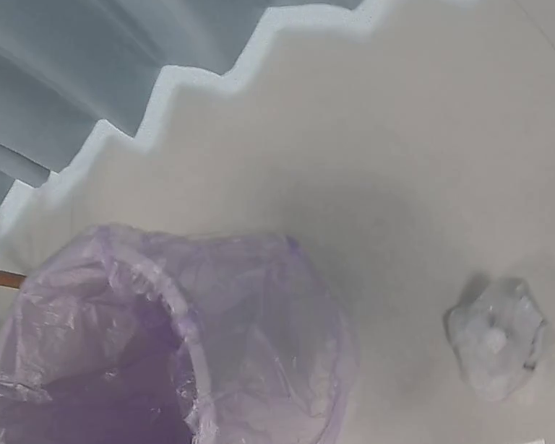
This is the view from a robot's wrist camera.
distance from camera to the point at (539, 76) = 37.9 centimeters.
true distance the point at (493, 332) to the point at (548, 118) = 24.7 centimeters.
depth diff the point at (522, 178) - the point at (493, 332) = 7.4 centimeters.
Distance (the point at (96, 37), the point at (522, 178)) = 55.9 centimeters.
